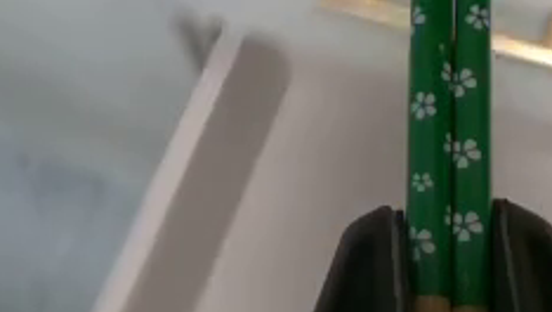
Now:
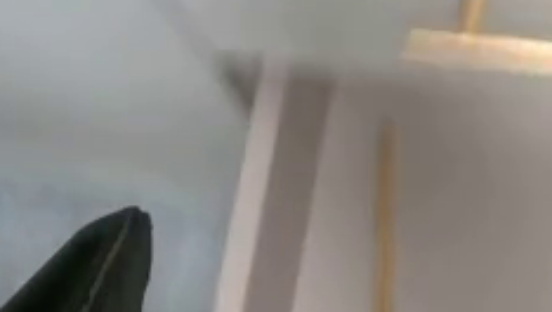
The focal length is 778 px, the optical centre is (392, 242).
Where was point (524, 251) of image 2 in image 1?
hidden
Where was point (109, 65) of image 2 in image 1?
[91, 14]
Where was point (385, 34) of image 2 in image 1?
[319, 8]
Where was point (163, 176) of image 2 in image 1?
[130, 154]
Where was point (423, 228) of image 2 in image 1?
[347, 221]
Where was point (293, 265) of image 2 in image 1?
[223, 231]
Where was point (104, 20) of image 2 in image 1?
out of view
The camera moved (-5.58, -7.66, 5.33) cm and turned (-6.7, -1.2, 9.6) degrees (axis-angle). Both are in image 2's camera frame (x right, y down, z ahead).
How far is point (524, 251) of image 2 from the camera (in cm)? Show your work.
Same point in image 1: hidden, so can't triangulate
Depth by eye ≈ 58.7 cm
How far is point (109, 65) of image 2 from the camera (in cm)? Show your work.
Same point in image 1: (91, 14)
Lens distortion: small
Corrected for the turn = (91, 14) rotated by (6.7, 1.2, -9.6) degrees = (56, -31)
Disparity in y = -31 - 65 = -96 px
Pixels from centre = -31 - 242 = -273 px
Depth = (focal length · move down - pixels from centre · move ahead) / disparity = (778 · (-7.66) - (-273) · 5.33) / (-96) = (-5959.48 - (-1455.09)) / (-96) = -4504.39 / (-96) = 46.9 cm
